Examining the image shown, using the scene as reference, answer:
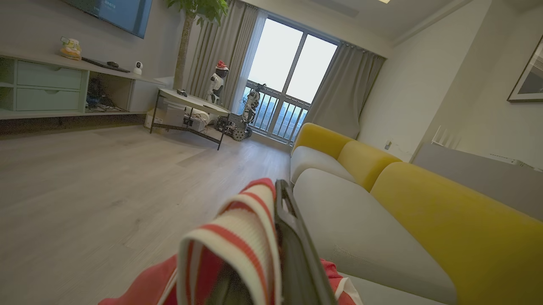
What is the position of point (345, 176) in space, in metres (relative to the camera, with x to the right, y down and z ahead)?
(0.649, 0.211, 1.818)

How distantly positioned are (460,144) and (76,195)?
8.768ft

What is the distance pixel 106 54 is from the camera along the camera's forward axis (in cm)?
195.6

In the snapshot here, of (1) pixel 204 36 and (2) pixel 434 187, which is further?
(1) pixel 204 36

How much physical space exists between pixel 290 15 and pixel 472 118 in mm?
2992

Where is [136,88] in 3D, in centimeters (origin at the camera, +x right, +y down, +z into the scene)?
(-127.1, -60.7, 197.3)

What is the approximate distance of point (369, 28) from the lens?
3346 mm

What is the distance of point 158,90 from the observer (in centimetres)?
224.8

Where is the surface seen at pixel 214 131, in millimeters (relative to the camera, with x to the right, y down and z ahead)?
(-887, -317, 3305)

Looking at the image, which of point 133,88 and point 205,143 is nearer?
point 133,88

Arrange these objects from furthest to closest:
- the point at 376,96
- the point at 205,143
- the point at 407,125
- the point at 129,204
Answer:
the point at 376,96, the point at 205,143, the point at 407,125, the point at 129,204

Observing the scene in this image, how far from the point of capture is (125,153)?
5.194ft

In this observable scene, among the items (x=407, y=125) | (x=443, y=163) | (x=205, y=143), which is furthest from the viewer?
(x=205, y=143)

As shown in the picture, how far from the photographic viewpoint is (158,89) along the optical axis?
2239mm

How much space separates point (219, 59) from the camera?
360.5cm

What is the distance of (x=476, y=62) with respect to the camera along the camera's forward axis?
1691mm

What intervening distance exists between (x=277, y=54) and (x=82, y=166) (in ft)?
11.229

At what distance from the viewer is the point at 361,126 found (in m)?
3.400

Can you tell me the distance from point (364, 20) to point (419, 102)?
188.0 centimetres

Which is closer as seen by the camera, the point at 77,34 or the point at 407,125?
the point at 77,34

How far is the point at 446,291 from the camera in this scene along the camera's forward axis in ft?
2.298

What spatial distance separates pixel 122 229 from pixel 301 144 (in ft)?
7.832

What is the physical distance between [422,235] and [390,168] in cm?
67.2
